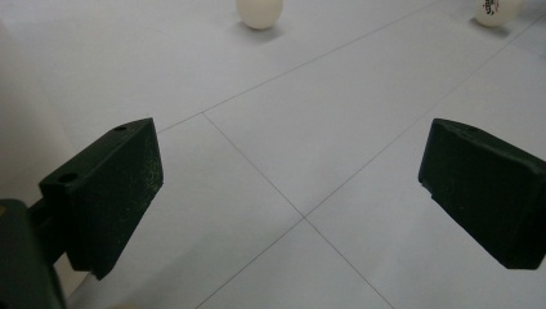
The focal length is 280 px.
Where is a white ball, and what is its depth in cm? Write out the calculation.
Pixel: (255, 18)
Edge pixels: (240, 14), (280, 14)
Apparent span = 280 − 240 = 40 px
Physical span ≈ 3.3 cm
Depth = focal length × physical span / apparent span = 280 × 3.3 / 40 = 23.1 cm
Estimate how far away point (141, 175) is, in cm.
8.0
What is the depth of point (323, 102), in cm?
19.3
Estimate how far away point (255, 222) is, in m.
0.133
